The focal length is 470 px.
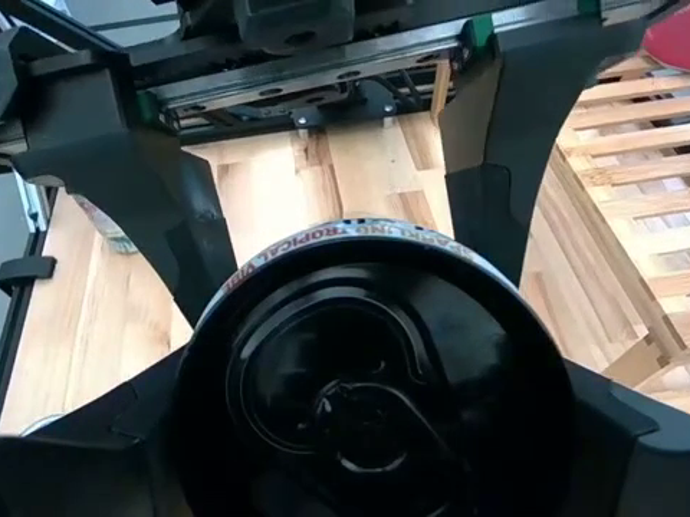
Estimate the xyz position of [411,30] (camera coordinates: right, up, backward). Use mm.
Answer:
(15, 52, -108)

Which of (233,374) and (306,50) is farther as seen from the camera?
(306,50)

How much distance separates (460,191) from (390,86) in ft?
1.665

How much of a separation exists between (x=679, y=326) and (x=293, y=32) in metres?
0.247

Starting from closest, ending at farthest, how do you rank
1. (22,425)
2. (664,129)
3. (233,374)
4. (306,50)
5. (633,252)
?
(233,374) → (306,50) → (633,252) → (664,129) → (22,425)

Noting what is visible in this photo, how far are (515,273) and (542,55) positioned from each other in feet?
0.159

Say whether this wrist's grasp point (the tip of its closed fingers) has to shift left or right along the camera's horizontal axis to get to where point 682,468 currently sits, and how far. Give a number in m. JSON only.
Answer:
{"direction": "right", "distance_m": 0.034}

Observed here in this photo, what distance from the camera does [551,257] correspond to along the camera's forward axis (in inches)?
18.58

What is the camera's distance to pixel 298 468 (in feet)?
0.259

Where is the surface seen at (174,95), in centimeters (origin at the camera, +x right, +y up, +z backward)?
(-4.1, 4.0, -11.0)

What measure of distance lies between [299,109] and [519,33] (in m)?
0.515

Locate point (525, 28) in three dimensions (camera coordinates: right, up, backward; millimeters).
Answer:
(37, 47, -97)

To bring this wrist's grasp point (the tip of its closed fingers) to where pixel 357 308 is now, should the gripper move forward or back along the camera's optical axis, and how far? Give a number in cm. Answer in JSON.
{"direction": "back", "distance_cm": 3.2}

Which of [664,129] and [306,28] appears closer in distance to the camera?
[306,28]

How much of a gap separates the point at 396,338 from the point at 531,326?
0.072 feet

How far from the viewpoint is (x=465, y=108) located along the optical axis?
11.6 centimetres

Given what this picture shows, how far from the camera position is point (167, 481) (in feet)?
0.217

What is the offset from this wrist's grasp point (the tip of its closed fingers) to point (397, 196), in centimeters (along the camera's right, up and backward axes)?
(5.4, 8.9, -41.4)

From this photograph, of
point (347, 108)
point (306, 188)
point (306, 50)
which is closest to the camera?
point (306, 50)

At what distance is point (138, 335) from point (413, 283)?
0.414 m

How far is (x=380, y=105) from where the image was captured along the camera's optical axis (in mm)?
581

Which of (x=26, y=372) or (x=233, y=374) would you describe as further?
(x=26, y=372)

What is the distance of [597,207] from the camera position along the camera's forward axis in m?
0.290

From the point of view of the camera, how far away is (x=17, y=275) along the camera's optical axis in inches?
18.14

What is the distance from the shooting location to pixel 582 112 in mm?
340

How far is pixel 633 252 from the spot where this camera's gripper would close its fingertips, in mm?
227

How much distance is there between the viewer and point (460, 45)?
110 mm
